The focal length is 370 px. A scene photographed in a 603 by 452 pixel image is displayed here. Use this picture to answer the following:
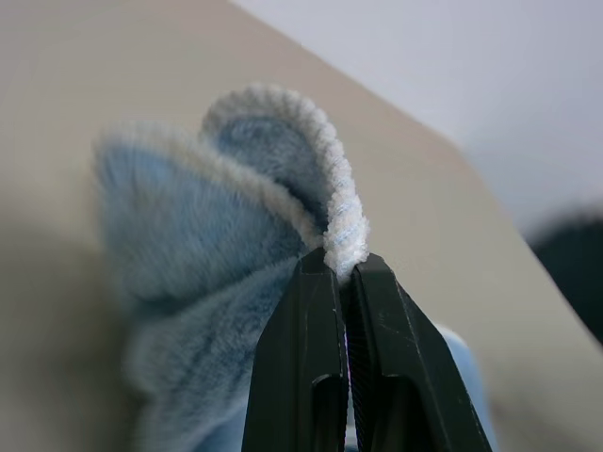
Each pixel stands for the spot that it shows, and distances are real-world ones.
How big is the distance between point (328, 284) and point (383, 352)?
0.018 meters

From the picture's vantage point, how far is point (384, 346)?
0.063 metres

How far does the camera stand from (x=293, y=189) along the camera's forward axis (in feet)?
0.356

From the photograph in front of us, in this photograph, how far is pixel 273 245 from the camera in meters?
0.109

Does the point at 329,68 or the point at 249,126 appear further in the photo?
the point at 329,68

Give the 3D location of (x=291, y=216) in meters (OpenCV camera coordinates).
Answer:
(-0.003, -0.003, 0.106)

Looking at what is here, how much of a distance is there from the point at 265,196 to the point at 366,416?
0.065 metres

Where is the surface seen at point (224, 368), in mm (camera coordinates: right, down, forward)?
(-18, 34, 88)

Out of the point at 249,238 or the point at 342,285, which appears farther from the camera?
the point at 249,238

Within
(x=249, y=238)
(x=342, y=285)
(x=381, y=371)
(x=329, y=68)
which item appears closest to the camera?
(x=381, y=371)

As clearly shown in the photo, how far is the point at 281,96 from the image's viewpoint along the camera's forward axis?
0.099m

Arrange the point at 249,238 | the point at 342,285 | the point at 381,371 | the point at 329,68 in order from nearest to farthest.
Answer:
1. the point at 381,371
2. the point at 342,285
3. the point at 249,238
4. the point at 329,68

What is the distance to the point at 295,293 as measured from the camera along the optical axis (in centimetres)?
7.3

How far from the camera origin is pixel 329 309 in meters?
0.069

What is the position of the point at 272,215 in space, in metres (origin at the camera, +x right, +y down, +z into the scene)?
(-0.008, -0.004, 0.108)

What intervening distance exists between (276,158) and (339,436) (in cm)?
7.2

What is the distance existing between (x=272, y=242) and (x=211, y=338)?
3.2 cm

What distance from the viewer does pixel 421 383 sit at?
0.190ft

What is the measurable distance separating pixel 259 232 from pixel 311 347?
5.3 cm

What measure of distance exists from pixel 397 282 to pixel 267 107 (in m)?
0.058

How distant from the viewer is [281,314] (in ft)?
0.229

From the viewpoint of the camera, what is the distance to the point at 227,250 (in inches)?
4.45

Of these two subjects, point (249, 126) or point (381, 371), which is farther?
point (249, 126)
